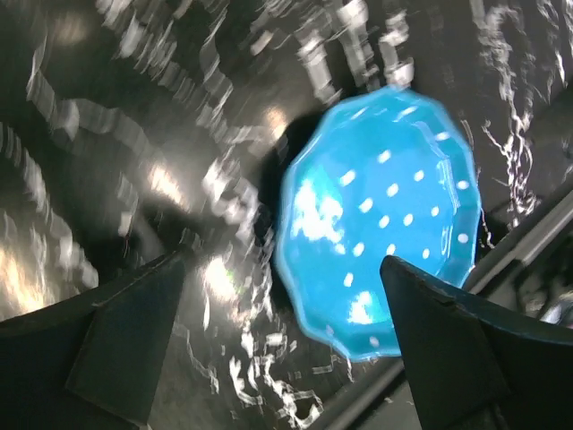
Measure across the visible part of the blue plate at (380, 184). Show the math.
Actual span ≈ 19.0 cm
Edge pixels: (365, 359), (392, 88)
Span in pixels = √((392 - 365)² + (359 - 88)²) = 272 px
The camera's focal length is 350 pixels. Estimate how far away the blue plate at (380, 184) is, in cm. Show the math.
Depth = focal length · actual span / span in pixels = 350 · 19.0 / 272 = 24.4 cm
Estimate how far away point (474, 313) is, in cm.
8.4
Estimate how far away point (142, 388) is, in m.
0.106
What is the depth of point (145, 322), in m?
0.107
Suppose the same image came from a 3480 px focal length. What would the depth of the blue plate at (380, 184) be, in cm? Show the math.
Depth = focal length · actual span / span in pixels = 3480 · 19.0 / 272 = 243.1 cm
